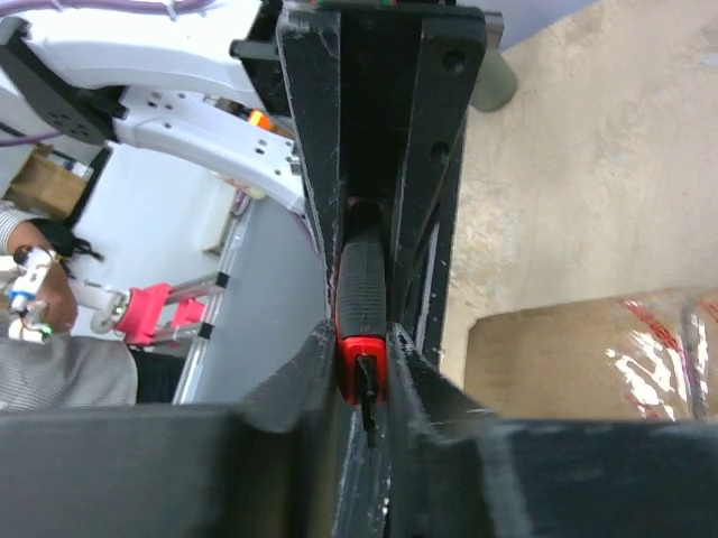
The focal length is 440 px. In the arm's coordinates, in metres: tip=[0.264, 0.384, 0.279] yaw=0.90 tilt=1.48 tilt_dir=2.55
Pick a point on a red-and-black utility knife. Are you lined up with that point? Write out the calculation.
Red-and-black utility knife: pixel (360, 313)
Where the gripper would land if it went straight down: (363, 328)
Error right in the picture ≈ 0.008 m
Error up in the picture ≈ -0.001 m
Picture right, in the arm's axes = (cos(yaw), sin(yaw)) = (cos(0.90), sin(0.90)) = (0.622, 0.783)
Picture up, in the arm's axes = (-sin(yaw), cos(yaw)) = (-0.783, 0.622)
Move = error right × picture right + error up × picture up = 0.008 × (0.622, 0.783) + (-0.001) × (-0.783, 0.622) = (0.006, 0.006) m
New position = tip + move = (0.264, 0.384) + (0.006, 0.006) = (0.270, 0.390) m
Length of the move = √(0.006² + 0.006²) = 0.008 m
Lined up (within 0.02 m)? 0.008 < 0.02, so yes
